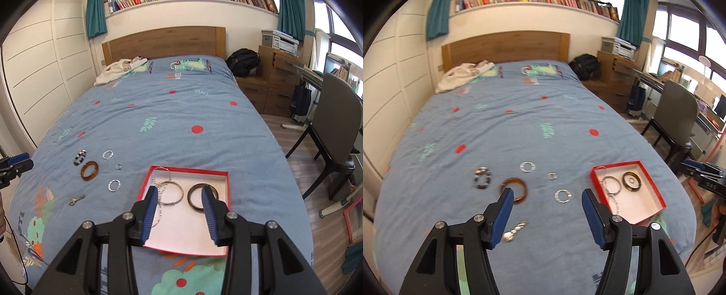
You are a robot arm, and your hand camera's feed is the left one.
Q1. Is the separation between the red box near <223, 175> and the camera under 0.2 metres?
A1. no

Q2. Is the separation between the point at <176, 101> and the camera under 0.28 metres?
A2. no

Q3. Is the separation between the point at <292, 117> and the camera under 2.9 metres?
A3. yes

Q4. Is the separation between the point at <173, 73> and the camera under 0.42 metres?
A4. no

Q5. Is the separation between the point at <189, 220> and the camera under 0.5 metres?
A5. yes

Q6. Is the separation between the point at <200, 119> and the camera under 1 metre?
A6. yes

